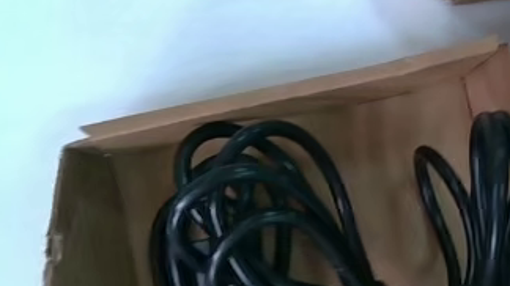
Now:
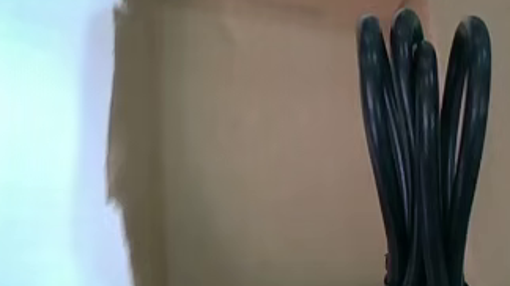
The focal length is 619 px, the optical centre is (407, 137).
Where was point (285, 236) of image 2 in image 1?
out of view
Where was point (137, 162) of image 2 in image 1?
out of view
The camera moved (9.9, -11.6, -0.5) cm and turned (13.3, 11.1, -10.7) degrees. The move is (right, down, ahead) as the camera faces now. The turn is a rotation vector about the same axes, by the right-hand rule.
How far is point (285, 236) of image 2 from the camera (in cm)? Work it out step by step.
Same point in image 1: out of view, so can't triangulate
Estimated depth ≈ 40.1 cm
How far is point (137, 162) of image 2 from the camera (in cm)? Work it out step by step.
Same point in image 1: out of view, so can't triangulate
Estimated depth ≈ 35.6 cm
